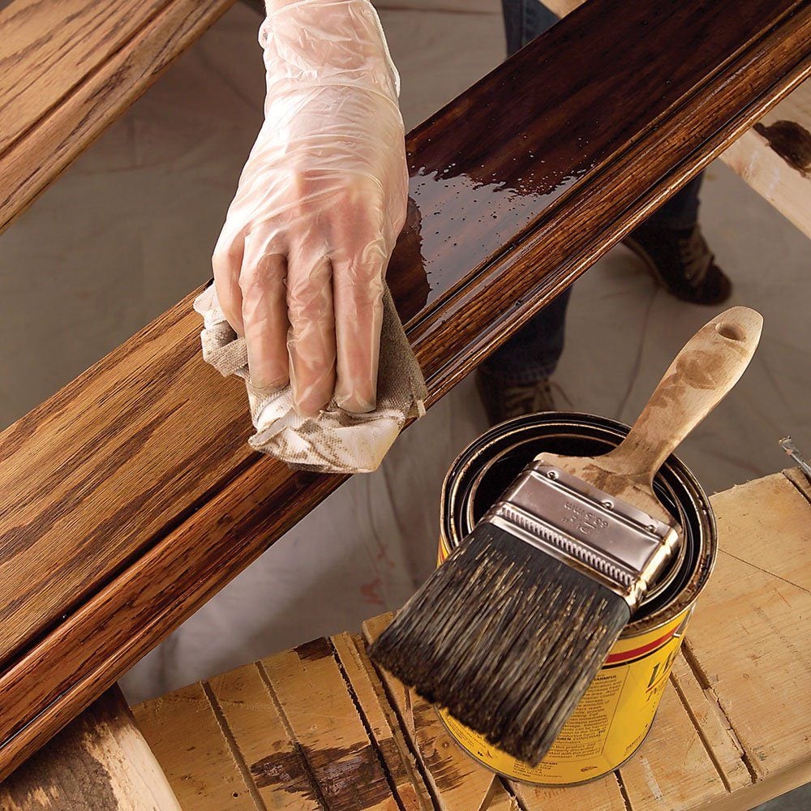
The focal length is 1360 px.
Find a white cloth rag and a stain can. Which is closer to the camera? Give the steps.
White cloth rag: at (332, 422), depth ≈ 60.4 cm
Stain can: at (643, 636), depth ≈ 54.9 cm
Compare the depths: 54.9 < 60.4
Closer to the camera: stain can
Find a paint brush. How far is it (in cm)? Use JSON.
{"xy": [558, 566], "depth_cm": 54.1}
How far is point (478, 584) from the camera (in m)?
0.54
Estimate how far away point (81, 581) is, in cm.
61.5
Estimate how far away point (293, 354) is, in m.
0.60
